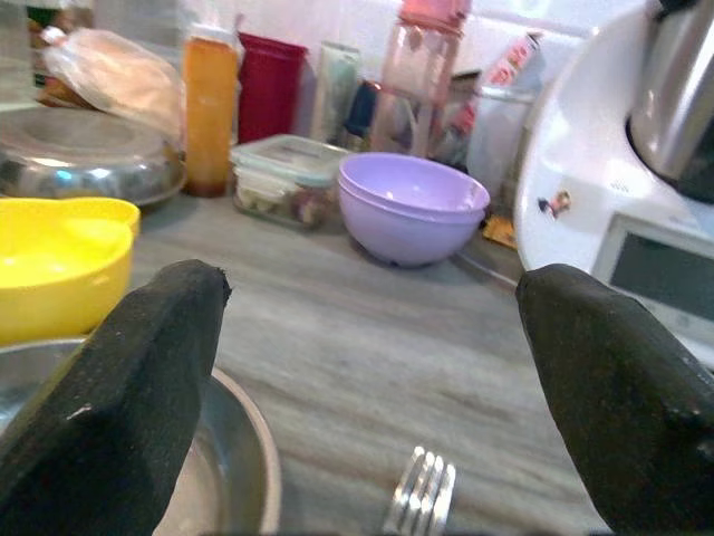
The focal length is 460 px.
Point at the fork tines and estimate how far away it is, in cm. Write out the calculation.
Location: (423, 491)
Opposite edges: (396, 487), (451, 505)
Apparent size = sqrt((451 - 396)^2 + (505 - 487)^2) = 58 px
Physical size ≈ 2.6 cm
Depth = focal length * physical size / apparent size = 460 * 2.6 / 58 = 20.6 cm
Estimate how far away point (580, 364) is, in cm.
7.7
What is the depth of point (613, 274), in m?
0.364
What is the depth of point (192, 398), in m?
0.078
